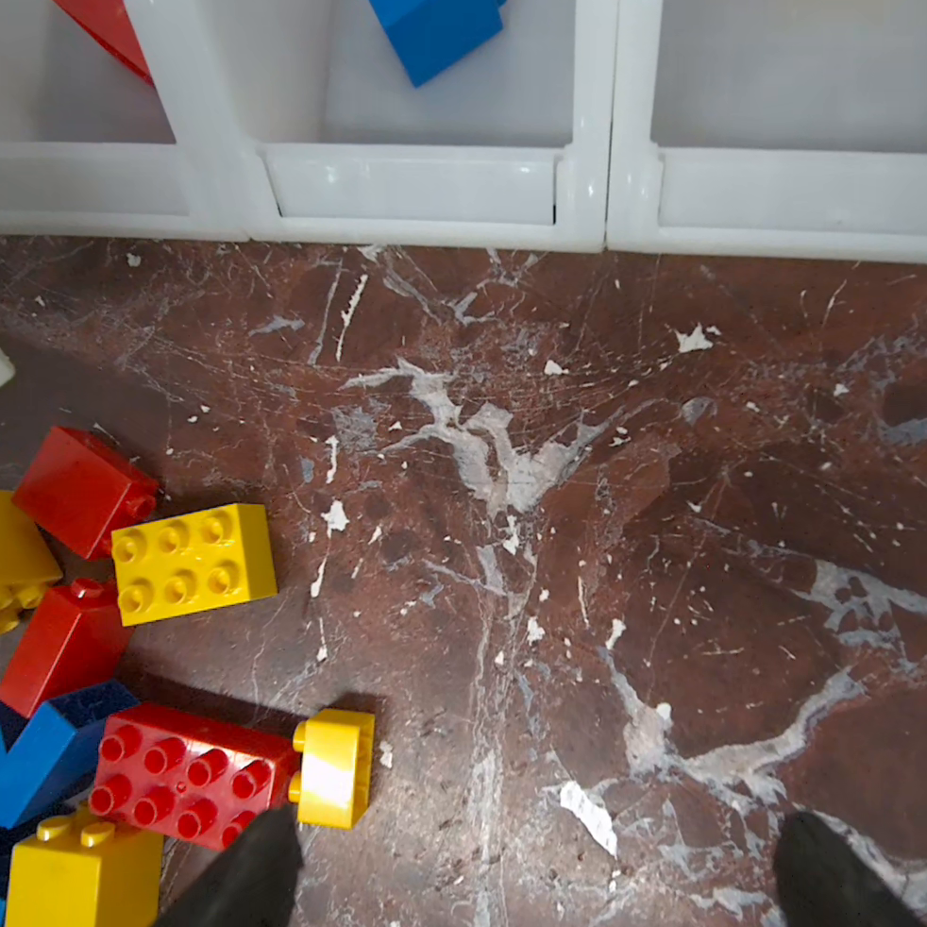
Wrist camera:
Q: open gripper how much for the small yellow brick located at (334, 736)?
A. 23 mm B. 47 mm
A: A.
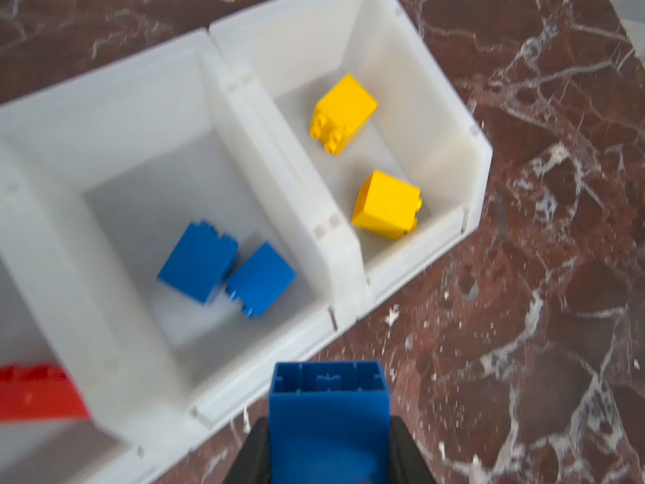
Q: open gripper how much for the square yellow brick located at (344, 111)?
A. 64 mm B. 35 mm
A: B.
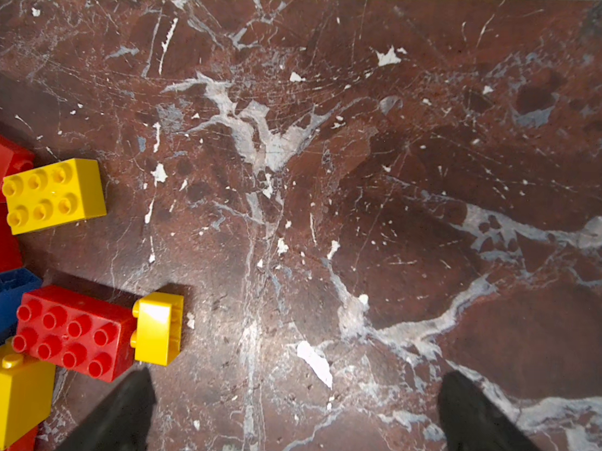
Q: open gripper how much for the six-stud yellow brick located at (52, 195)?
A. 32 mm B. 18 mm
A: A.
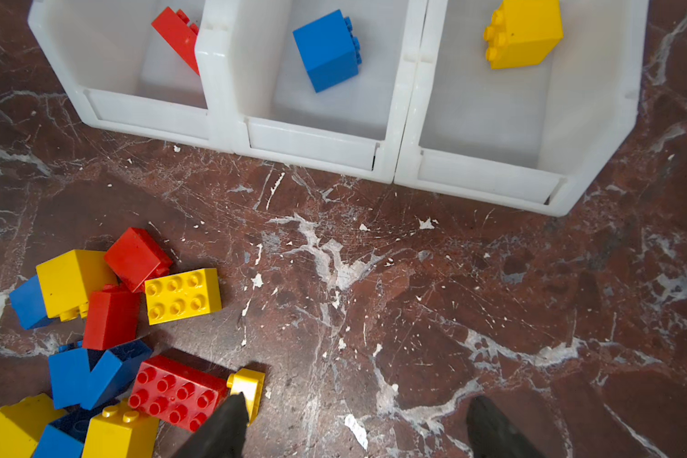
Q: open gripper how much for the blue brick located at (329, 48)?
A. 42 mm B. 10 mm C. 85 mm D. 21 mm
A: A.
